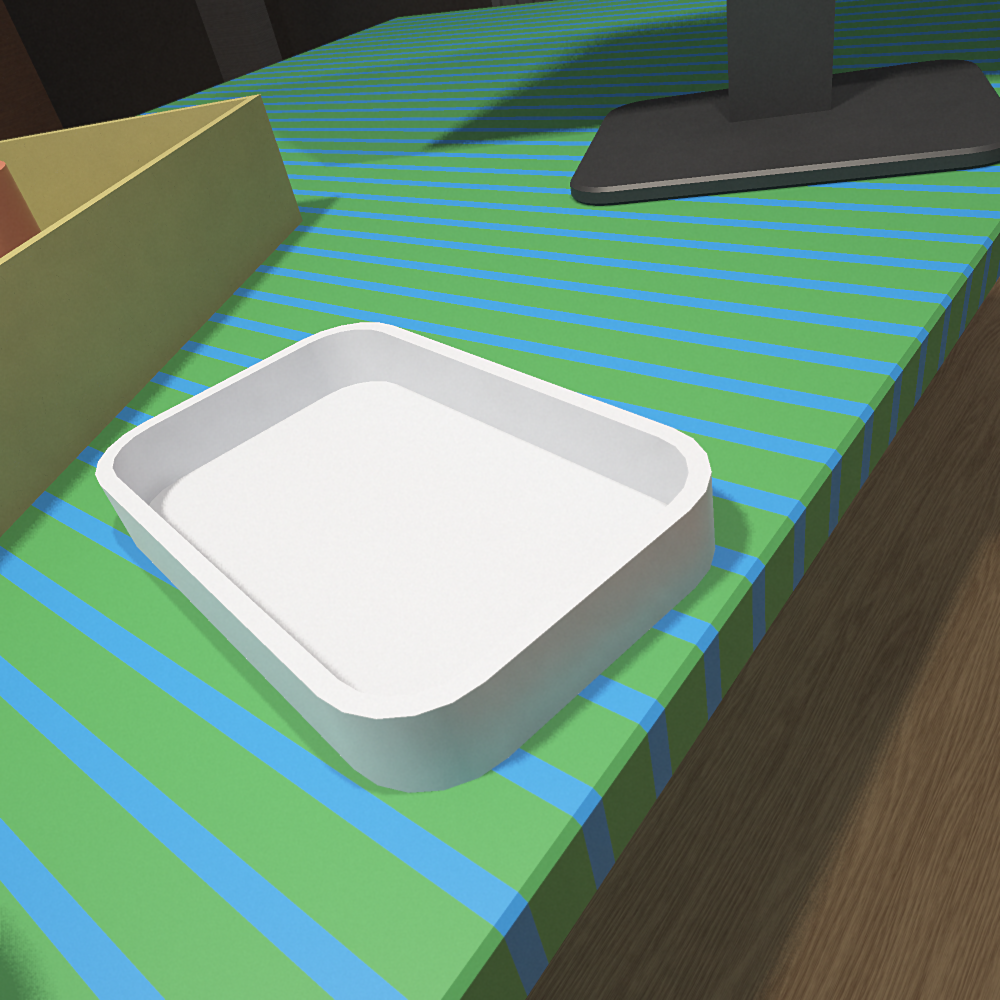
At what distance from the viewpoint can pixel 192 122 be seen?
1.644 ft

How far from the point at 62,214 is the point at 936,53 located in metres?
0.585

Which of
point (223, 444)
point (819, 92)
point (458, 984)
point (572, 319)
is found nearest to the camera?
point (458, 984)

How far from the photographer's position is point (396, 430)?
30.3cm

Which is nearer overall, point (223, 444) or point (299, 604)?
point (299, 604)

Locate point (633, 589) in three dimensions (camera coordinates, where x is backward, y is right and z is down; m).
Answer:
(-0.198, 0.031, 0.021)

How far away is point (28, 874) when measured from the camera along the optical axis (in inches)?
7.40

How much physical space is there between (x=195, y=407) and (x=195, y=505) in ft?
0.120

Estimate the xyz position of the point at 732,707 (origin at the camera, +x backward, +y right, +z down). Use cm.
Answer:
(-95.1, 26.1, 23.3)

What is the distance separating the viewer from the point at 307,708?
0.645ft

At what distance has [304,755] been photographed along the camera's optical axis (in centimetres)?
19.9

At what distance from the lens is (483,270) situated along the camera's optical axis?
41.3 cm

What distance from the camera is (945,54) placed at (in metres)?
0.553

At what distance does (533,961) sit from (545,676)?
5.7 cm

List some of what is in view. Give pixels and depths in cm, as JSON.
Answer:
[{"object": "tray", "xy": [416, 540], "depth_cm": 25.1}]

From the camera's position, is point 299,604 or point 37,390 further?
point 37,390

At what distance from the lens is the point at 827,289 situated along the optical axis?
331mm

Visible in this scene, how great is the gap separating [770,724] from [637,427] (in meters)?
0.783
